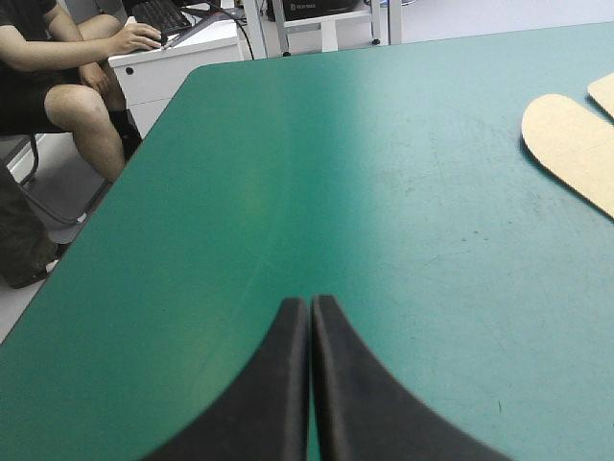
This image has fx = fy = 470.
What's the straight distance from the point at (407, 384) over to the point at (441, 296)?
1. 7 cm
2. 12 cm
1
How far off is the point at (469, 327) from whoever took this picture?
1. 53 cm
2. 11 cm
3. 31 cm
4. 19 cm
3
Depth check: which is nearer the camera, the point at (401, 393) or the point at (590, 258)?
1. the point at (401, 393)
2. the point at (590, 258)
1
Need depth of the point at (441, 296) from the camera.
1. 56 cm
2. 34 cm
2
